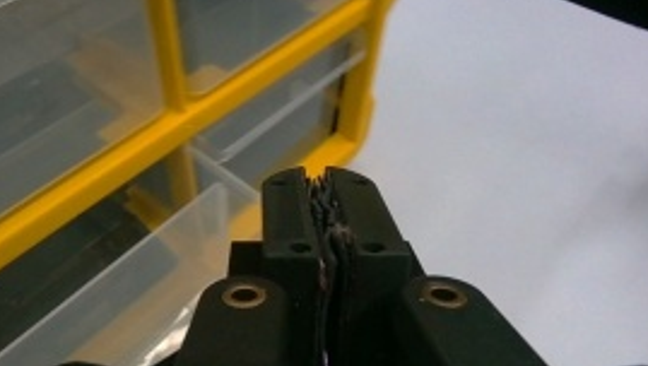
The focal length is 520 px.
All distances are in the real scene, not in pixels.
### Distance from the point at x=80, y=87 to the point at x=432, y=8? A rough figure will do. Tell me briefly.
Best guess: 40 cm.

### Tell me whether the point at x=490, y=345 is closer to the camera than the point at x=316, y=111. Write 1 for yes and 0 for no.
1

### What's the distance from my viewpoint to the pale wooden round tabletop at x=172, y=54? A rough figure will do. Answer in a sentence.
I can't see the pale wooden round tabletop here.

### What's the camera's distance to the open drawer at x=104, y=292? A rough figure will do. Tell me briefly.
Looks like 18 cm.

